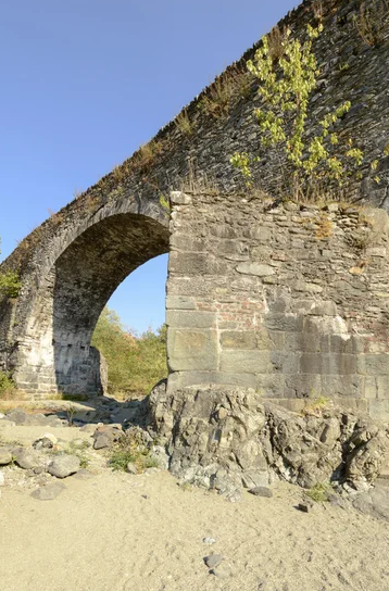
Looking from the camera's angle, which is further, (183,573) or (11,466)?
(11,466)

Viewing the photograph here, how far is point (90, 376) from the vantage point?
41.5 ft

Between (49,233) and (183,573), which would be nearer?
(183,573)

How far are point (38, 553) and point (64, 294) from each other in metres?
10.1

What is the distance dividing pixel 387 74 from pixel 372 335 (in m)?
3.76

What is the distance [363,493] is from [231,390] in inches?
56.1

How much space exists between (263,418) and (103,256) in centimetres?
854

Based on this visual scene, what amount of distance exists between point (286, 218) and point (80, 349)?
9.61 meters

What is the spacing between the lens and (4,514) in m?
2.99

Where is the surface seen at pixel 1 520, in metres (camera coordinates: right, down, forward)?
(-1.35, 1.58, 2.92)

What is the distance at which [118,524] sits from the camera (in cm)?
299

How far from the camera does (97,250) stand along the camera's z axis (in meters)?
11.3

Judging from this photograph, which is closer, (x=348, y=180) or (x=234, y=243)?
(x=234, y=243)

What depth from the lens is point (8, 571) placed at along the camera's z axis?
2399 millimetres

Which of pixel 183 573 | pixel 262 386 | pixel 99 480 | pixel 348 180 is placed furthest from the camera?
pixel 348 180

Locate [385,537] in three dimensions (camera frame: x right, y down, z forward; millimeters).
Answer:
(1365, 1729, 2959)

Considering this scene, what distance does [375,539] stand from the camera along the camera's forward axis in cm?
292

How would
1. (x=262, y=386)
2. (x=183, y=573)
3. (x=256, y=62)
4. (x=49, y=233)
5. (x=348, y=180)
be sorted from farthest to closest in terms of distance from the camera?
(x=49, y=233), (x=256, y=62), (x=348, y=180), (x=262, y=386), (x=183, y=573)

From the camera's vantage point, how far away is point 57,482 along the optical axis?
354cm

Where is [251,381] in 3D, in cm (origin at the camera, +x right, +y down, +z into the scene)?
(61, 92, 439)

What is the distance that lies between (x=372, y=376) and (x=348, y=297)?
883 millimetres

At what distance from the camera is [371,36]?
581cm

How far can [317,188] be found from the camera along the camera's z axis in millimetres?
6024
